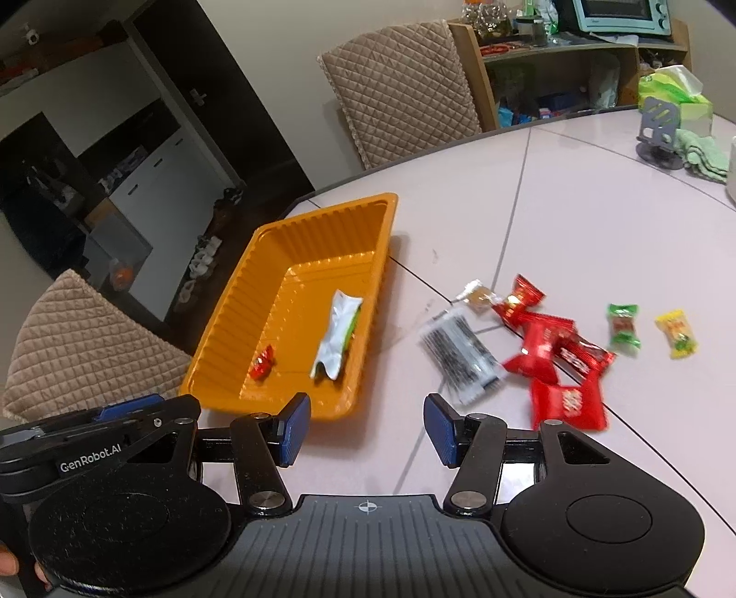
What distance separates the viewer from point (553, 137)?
0.462m

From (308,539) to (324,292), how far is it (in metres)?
0.395

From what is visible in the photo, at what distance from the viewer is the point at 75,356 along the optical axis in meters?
0.646

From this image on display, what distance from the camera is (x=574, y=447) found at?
2.90 inches

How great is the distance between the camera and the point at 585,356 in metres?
0.242

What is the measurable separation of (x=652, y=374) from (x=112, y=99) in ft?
10.049

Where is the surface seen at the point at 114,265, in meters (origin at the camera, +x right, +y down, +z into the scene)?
(-1.658, -0.344, 1.781)

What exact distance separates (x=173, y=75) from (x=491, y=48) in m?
2.807

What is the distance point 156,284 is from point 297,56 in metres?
1.664

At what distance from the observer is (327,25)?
0.902m

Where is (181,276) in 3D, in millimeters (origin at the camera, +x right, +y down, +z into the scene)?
(-1329, -298, 2191)

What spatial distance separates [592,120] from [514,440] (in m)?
0.663

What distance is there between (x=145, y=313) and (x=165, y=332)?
0.193 metres

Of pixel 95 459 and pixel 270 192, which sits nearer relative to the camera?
pixel 95 459

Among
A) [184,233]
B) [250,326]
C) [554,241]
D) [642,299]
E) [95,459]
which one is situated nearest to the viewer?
[95,459]

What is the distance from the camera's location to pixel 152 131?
2.064 metres

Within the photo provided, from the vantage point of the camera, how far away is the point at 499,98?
3.454 ft

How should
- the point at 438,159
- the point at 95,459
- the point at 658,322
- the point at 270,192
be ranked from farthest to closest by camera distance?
the point at 270,192, the point at 438,159, the point at 658,322, the point at 95,459

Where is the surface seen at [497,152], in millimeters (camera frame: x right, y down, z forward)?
(212, -270, 486)

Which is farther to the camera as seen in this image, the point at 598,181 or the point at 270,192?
the point at 270,192

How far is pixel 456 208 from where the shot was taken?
43.9cm

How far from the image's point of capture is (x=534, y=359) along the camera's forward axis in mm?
246

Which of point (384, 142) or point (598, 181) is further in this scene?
point (384, 142)
